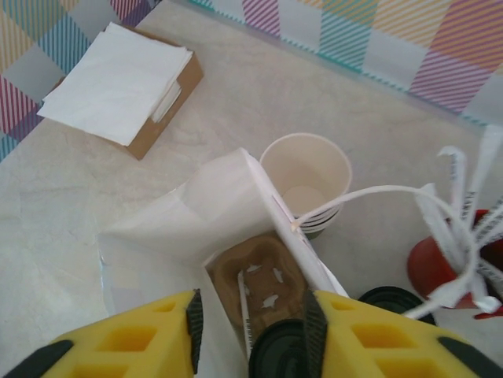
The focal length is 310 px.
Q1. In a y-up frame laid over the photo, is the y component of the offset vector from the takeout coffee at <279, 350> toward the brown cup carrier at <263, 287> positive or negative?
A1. Positive

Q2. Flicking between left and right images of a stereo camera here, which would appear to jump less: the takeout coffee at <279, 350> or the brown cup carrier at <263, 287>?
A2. The brown cup carrier

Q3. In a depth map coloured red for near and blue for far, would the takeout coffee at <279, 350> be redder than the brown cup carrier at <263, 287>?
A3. Yes

